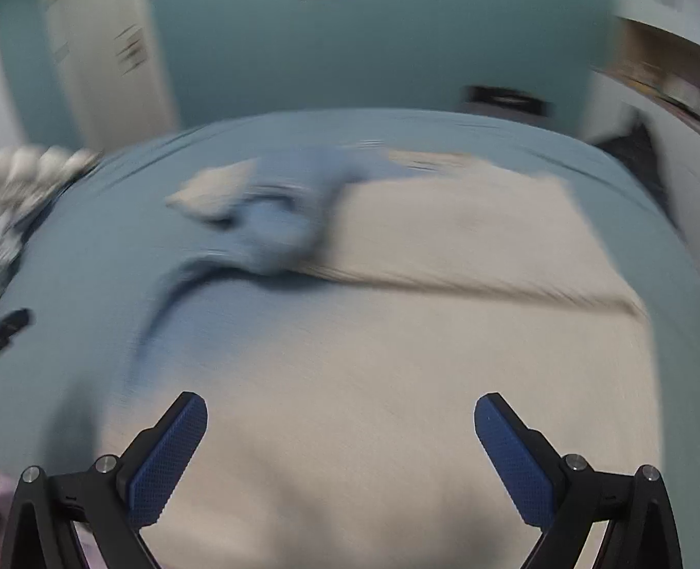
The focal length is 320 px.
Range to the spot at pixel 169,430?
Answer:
7.7 centimetres.
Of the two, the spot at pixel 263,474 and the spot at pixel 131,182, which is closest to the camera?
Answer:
The spot at pixel 263,474.
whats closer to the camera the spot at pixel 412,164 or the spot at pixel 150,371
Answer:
The spot at pixel 150,371.
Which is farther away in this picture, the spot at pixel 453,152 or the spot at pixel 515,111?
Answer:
The spot at pixel 515,111.
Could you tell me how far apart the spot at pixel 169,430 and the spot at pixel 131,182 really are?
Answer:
70.6 centimetres.
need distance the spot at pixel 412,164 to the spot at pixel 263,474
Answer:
44.9 centimetres.
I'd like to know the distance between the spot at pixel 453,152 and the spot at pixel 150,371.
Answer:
53.8 centimetres.
